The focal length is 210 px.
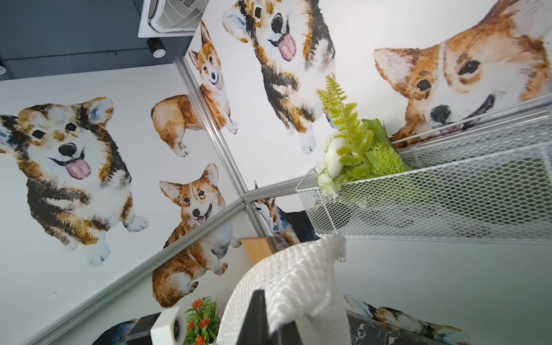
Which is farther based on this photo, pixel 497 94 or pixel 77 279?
pixel 77 279

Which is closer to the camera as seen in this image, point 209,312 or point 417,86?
point 417,86

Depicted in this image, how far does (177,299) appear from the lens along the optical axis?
2.038 feet

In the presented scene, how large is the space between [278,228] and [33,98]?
2.475ft

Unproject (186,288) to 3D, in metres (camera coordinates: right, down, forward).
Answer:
(-0.280, 0.336, 0.642)

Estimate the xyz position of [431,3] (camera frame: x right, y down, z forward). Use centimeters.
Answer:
(22.6, -22.9, 32.2)

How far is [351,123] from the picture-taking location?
314 millimetres

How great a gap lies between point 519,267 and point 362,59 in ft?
1.398

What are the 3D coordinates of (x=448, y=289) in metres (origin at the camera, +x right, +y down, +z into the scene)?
(0.364, 0.232, 0.454)

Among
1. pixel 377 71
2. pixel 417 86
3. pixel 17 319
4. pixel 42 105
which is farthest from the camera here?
pixel 42 105

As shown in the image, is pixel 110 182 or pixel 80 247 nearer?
pixel 80 247

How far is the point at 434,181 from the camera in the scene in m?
0.280

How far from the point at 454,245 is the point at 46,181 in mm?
912

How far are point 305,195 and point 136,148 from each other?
0.532m

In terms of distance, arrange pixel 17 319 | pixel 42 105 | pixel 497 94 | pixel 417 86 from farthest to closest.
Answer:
pixel 42 105 → pixel 17 319 → pixel 417 86 → pixel 497 94

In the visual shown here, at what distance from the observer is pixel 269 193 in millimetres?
697

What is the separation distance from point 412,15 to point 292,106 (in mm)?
272

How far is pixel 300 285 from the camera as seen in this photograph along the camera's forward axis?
0.251ft

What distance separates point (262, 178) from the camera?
2.396 ft

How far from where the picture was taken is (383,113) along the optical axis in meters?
0.409

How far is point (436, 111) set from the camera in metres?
0.361

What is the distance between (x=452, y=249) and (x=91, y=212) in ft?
2.744

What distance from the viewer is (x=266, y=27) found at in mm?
499
